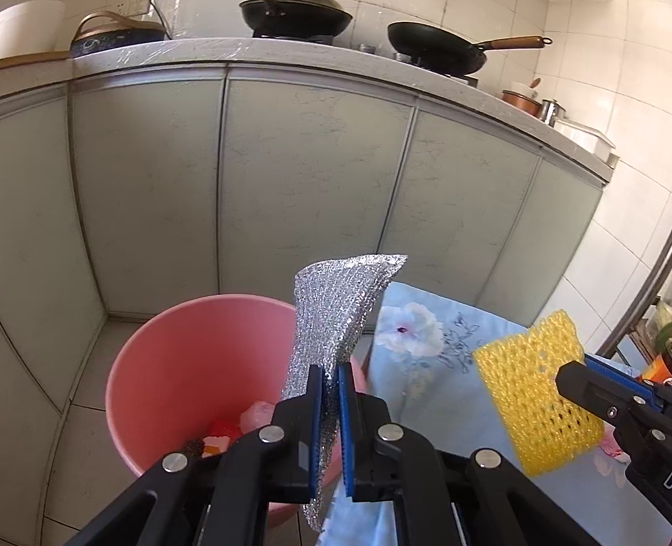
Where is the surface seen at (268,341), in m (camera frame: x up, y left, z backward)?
(-0.076, 0.076, -0.339)

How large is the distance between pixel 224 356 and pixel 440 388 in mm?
244

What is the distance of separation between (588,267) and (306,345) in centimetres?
115.1

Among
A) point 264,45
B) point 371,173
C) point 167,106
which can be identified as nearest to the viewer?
point 264,45

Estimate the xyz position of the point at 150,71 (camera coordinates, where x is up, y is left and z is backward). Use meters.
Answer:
(0.414, 0.368, -0.452)

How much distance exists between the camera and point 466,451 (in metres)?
0.22

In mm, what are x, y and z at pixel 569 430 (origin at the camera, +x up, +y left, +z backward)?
(-78, -121, -112)

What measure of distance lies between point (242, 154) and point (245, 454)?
632 millimetres

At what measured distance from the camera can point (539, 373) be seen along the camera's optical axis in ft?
0.43

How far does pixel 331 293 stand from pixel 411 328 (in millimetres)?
218

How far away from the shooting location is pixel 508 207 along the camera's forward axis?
0.76 m

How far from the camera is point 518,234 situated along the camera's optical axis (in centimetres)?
82.3

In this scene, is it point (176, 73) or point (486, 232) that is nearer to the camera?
point (176, 73)

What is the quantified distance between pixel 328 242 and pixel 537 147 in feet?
2.04

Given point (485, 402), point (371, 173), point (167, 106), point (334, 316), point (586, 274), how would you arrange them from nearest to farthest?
point (334, 316)
point (485, 402)
point (167, 106)
point (371, 173)
point (586, 274)

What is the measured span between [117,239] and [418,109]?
77.0 centimetres

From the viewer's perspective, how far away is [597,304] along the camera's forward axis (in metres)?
0.80

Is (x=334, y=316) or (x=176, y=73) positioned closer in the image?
(x=334, y=316)

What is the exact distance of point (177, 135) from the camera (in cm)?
54.5

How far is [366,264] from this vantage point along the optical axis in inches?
5.49

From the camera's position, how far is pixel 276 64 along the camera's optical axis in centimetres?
50.1

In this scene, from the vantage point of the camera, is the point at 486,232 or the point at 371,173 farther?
the point at 486,232

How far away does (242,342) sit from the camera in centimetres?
34.1
